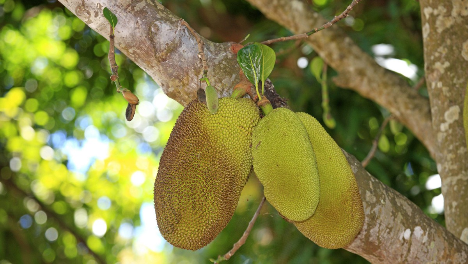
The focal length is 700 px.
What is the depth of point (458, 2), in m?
2.195
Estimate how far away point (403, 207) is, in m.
1.923
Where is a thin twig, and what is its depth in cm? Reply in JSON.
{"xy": [115, 80], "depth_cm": 161.4}
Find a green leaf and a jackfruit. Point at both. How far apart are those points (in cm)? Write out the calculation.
Green leaf: pixel (266, 62), depth ~ 174.6 cm
Jackfruit: pixel (204, 170), depth ~ 159.2 cm
Offset in the image plane ~ 29.9 cm
Depth offset = 174.6 - 159.2 = 15.4 cm
Straight-line distance = sqrt(offset in the image plane**2 + depth offset**2) = sqrt(29.9**2 + 15.4**2) = 33.6 cm
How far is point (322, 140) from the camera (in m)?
1.677
